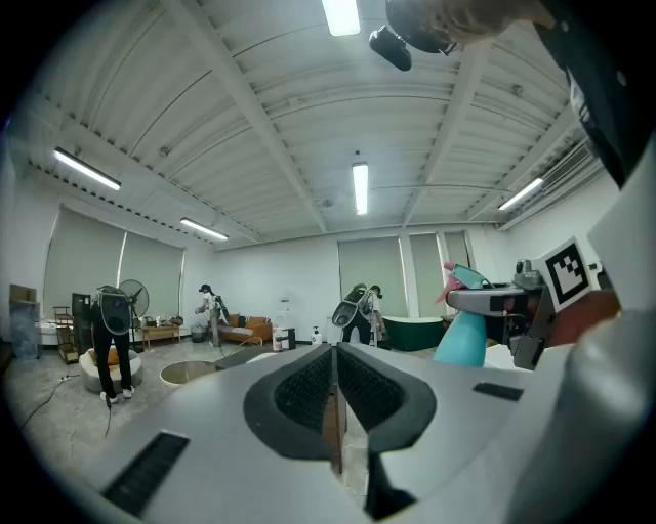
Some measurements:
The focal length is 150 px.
Find a bottle and give the pixel. Answer None if you can't see it.
(462, 335)
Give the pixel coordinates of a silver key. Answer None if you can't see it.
None
How far does the camera sit from the point at (406, 224)? No need to be exact.
3.4 m
